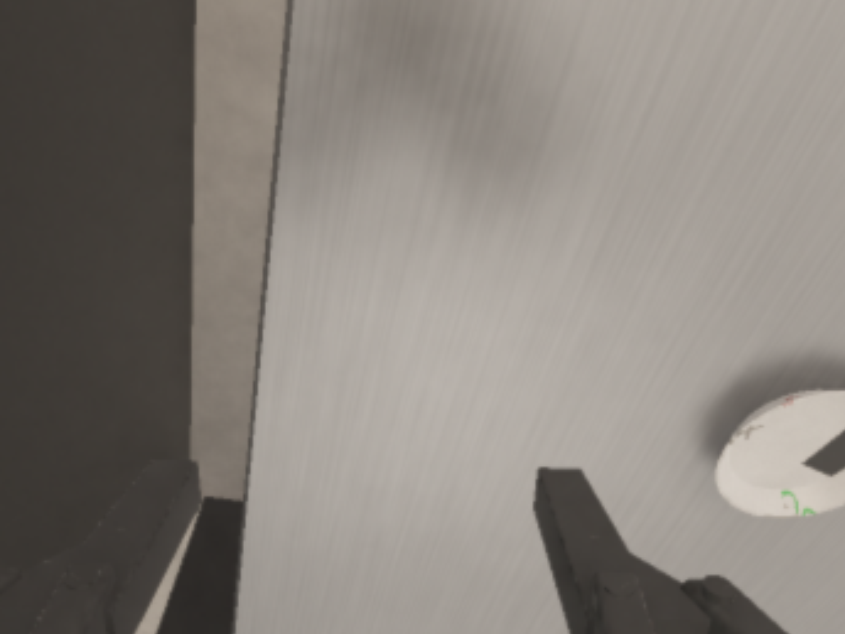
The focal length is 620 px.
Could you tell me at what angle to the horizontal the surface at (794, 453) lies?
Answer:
0°
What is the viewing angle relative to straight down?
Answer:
35°
